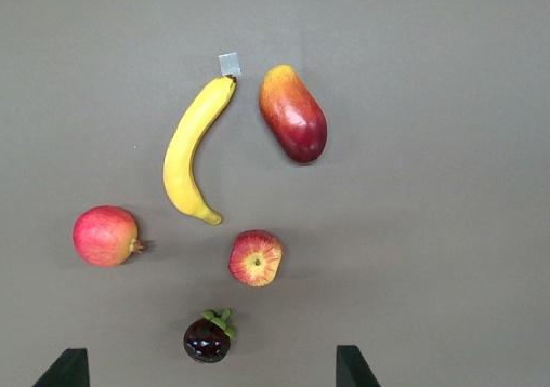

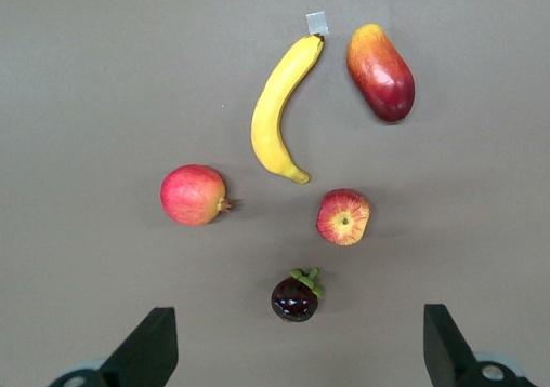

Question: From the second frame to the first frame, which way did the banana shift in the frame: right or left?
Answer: Left.

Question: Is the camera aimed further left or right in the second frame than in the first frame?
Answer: Left.

